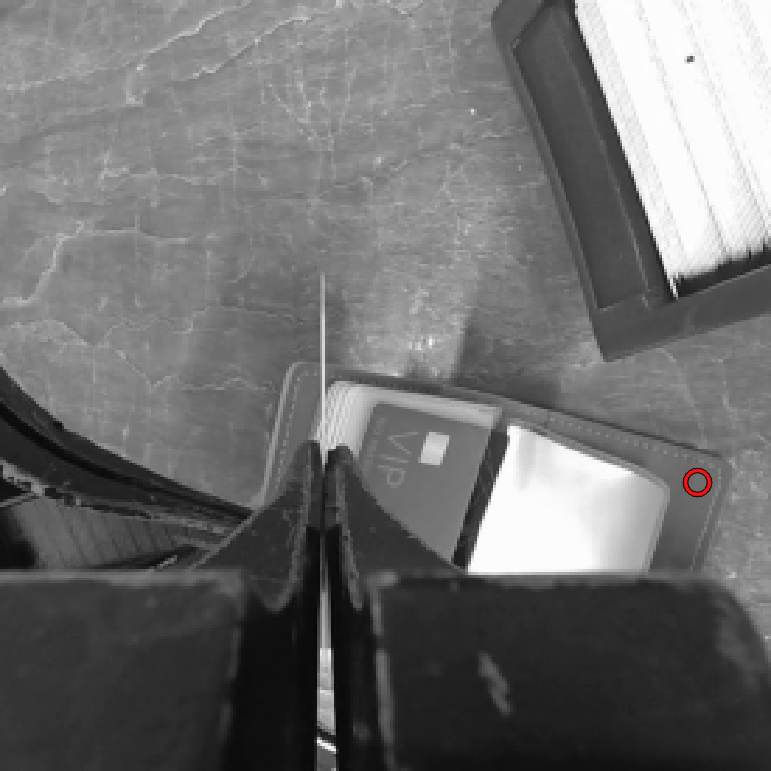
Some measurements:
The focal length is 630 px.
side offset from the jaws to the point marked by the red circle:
Right 12.3 centimeters.
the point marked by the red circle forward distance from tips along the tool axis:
2.4 centimeters.
